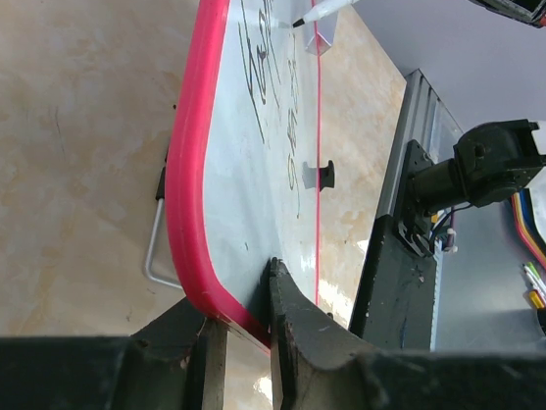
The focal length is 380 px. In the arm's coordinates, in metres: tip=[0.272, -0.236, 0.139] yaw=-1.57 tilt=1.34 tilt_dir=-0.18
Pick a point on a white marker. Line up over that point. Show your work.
White marker: at (337, 3)
Where the gripper would land: (246, 272)
Offset right in the image ≈ 0.045 m
Offset up in the image ≈ 0.159 m
Image right, in the arm's axes = (cos(yaw), sin(yaw)) = (cos(-1.57), sin(-1.57)) = (0.001, -1.000)
Image up, in the arm's axes = (-sin(yaw), cos(yaw)) = (1.000, 0.001)
Move = offset right · image right + offset up · image up = 0.045 · (0.001, -1.000) + 0.159 · (1.000, 0.001) = (0.159, -0.045) m
Target = tip + move = (0.272, -0.236) + (0.159, -0.045) = (0.431, -0.281) m
Length of the move = √(0.159² + (-0.045)²) = 0.165 m
Already lined up (within 0.02 m)? 0.165 ≥ 0.02, so no
